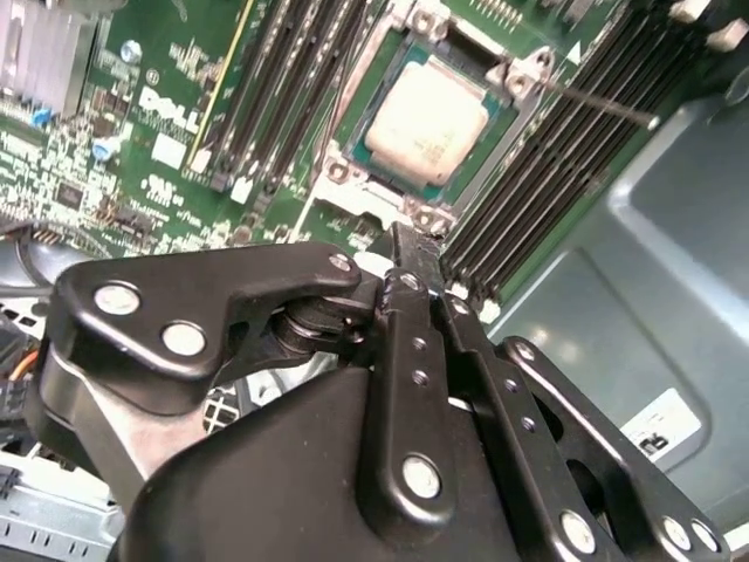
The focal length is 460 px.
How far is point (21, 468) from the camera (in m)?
0.209
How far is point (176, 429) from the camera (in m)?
0.067
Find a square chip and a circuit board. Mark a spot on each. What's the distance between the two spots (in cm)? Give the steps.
Square chip: at (430, 122), depth ~ 19.6 cm
Circuit board: at (229, 122), depth ~ 20.0 cm
Offset in the image plane ~ 8.6 cm
Depth offset = 20.0 - 19.6 = 0.4 cm
Distance = sqrt(offset in the image plane**2 + depth offset**2) = sqrt(8.6**2 + 0.4**2) = 8.6 cm
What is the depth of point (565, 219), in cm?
22.7
